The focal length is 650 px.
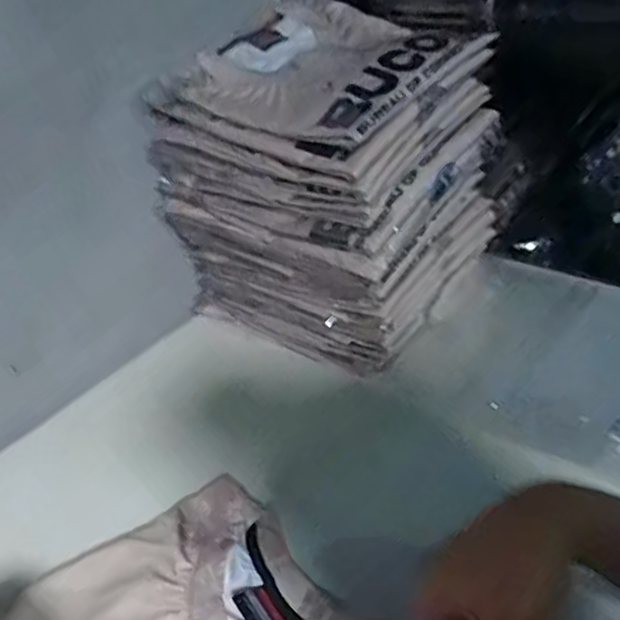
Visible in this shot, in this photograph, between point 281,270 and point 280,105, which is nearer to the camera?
point 280,105

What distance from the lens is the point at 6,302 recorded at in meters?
0.625

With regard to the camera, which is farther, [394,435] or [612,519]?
[394,435]

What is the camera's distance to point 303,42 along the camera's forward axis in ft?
2.163

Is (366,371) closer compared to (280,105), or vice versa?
(280,105)

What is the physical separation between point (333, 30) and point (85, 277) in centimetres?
36.6

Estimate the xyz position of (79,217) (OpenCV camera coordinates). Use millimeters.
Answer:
(-229, -92, 636)

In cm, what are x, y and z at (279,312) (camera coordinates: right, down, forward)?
(-3.3, 0.2, 71.1)

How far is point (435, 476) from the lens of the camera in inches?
22.09

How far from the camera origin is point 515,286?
769 millimetres

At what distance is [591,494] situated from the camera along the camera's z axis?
390mm

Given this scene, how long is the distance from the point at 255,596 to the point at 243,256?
0.350 m

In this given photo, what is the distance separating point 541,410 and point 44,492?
1.592 ft

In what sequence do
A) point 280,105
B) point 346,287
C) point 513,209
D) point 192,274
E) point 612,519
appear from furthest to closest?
point 513,209 → point 192,274 → point 346,287 → point 280,105 → point 612,519

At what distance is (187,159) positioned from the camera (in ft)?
2.090

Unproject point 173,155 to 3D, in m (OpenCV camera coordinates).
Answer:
(-0.136, -0.155, 0.645)

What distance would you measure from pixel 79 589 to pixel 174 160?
40.1 cm

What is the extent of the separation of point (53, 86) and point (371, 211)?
0.318m

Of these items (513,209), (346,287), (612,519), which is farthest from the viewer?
(513,209)

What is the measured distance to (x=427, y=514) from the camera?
0.542 meters

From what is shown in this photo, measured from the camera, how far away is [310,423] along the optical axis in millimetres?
615

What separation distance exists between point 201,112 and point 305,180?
4.78 inches

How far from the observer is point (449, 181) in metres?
0.642
